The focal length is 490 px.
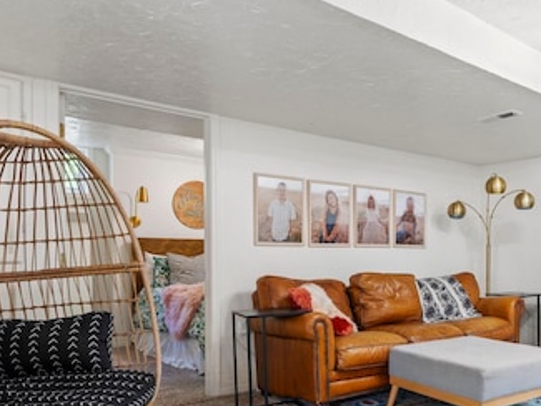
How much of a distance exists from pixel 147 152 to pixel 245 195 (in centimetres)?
290

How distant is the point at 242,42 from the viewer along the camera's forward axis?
8.82 feet

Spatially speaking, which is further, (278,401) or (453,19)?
(278,401)

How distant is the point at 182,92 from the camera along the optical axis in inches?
140

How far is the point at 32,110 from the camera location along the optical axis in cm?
346

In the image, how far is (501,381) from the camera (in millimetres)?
2466

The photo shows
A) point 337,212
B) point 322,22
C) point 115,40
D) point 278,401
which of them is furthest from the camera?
point 337,212

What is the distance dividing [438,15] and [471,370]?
6.32ft

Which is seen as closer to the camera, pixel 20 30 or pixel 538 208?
pixel 20 30

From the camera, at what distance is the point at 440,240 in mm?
5191

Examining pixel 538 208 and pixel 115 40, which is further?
pixel 538 208

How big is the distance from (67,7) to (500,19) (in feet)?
7.22

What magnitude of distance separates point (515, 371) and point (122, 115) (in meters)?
3.35

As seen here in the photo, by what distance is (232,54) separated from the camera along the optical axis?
2.85 metres

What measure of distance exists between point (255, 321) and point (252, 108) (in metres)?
1.62

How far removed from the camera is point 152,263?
5787 mm

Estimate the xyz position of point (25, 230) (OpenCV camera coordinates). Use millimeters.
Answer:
(-1440, 188, 3300)

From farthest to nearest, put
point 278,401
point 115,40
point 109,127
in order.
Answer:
point 109,127
point 278,401
point 115,40

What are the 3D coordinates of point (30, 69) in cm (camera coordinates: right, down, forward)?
(-138, -78, 334)

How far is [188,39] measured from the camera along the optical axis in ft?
8.91

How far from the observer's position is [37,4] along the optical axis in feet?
8.13

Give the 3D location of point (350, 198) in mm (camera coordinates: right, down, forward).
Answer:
(777, -35, 4612)

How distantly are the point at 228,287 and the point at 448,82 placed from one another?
2.25 metres
